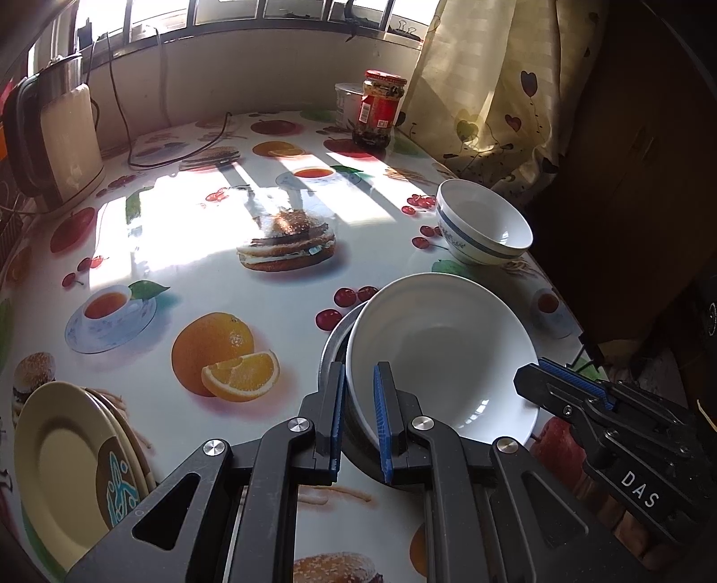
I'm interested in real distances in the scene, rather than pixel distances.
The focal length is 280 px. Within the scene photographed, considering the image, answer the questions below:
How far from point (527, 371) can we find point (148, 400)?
0.239m

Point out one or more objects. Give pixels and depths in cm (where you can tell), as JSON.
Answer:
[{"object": "bowl", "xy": [484, 224], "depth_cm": 28.7}, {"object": "metal dish", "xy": [334, 354]}, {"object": "tilted white plate", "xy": [442, 350], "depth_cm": 16.1}]

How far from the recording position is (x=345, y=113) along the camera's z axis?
421 millimetres

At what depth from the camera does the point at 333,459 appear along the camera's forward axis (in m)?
0.071

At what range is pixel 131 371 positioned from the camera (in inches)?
5.83

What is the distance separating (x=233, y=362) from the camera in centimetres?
17.5

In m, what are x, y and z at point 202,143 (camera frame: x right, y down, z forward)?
(-0.256, -0.261, 0.349)

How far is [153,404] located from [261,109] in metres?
0.592

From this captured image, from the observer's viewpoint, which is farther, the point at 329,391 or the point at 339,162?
the point at 339,162

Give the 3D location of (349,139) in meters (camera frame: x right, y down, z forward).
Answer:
(-0.013, -0.287, 0.429)

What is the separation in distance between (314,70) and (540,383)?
0.661 meters

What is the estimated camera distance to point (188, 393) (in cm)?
15.4

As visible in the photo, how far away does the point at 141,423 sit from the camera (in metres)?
0.131

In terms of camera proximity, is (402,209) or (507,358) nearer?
(507,358)

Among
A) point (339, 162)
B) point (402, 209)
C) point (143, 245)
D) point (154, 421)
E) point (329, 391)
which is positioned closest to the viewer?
point (329, 391)

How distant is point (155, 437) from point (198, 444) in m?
0.034

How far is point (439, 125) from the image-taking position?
49.7 cm

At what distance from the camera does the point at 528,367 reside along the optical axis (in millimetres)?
124
